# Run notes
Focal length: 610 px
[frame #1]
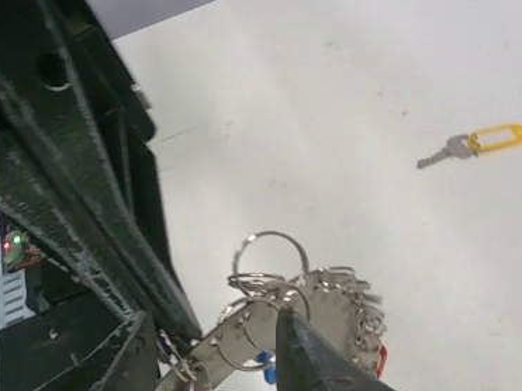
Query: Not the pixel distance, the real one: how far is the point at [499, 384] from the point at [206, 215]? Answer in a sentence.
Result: In the real scene, the point at [499, 384] and the point at [206, 215] are separated by 26.3 centimetres, point to point.
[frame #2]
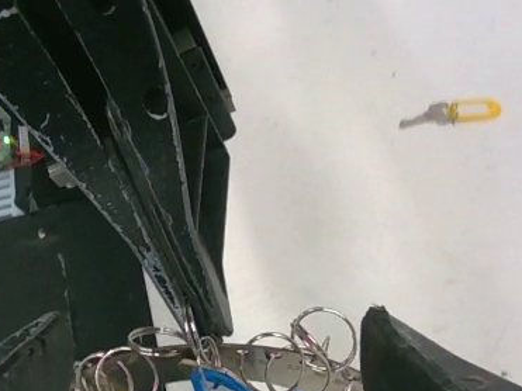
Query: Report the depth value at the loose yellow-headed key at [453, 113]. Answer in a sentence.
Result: The distance from the camera to the loose yellow-headed key at [453, 113] is 56.8 centimetres.
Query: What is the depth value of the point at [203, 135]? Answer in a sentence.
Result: Measured from the camera, the point at [203, 135] is 21.6 centimetres away.
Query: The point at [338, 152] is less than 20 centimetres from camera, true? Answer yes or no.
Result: no
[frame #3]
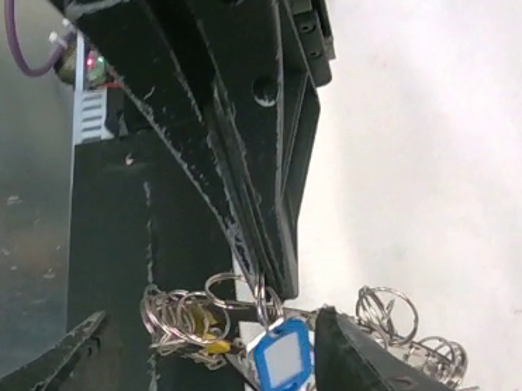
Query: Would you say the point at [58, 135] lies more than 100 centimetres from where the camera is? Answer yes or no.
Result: no
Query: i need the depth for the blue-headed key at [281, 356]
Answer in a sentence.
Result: From where the picture was taken, the blue-headed key at [281, 356] is about 21.0 centimetres away.
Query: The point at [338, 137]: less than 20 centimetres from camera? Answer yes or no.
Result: no
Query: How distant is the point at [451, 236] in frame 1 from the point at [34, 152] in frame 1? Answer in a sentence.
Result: The point at [34, 152] in frame 1 and the point at [451, 236] in frame 1 sit about 37.2 centimetres from each other.
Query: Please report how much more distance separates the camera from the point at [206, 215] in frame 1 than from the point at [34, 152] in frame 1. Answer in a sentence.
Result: The depth offset of the point at [206, 215] in frame 1 relative to the point at [34, 152] in frame 1 is 37.0 centimetres.
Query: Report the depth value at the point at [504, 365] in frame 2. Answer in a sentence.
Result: The camera sees the point at [504, 365] in frame 2 at a depth of 42.4 centimetres.
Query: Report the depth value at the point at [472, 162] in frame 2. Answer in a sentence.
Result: The range from the camera to the point at [472, 162] in frame 2 is 53.4 centimetres.
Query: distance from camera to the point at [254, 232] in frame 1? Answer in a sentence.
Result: The distance from the camera to the point at [254, 232] in frame 1 is 50.2 centimetres.
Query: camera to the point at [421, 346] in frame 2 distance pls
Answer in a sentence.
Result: The camera sees the point at [421, 346] in frame 2 at a depth of 11.4 centimetres.
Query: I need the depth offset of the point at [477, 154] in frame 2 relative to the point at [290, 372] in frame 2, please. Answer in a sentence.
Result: Compared with the point at [290, 372] in frame 2, the point at [477, 154] in frame 2 is farther from the lens by 33.4 centimetres.
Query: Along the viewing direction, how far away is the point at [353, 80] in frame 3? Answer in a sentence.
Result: The point at [353, 80] in frame 3 sits 52.2 centimetres from the camera.
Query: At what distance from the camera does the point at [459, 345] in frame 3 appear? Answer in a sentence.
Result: From where the picture was taken, the point at [459, 345] in frame 3 is about 39.2 centimetres away.
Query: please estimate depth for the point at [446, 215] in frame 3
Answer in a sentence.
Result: As far as I can tell, the point at [446, 215] in frame 3 is 45.0 centimetres from the camera.
